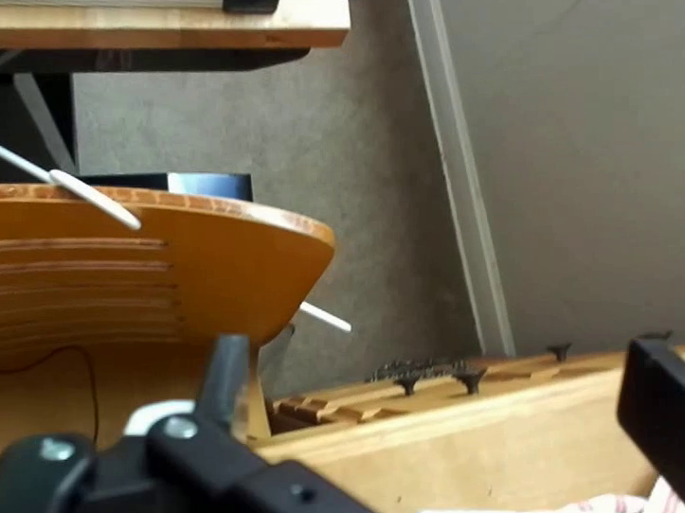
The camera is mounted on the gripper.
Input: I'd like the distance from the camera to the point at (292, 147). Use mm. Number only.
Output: 1268
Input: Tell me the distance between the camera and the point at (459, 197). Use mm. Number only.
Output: 1298
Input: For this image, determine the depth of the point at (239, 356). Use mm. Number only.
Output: 143
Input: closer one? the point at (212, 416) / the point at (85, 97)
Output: point at (212, 416)
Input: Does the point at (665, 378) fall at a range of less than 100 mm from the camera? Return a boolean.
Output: False
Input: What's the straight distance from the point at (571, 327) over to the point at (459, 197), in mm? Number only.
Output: 367
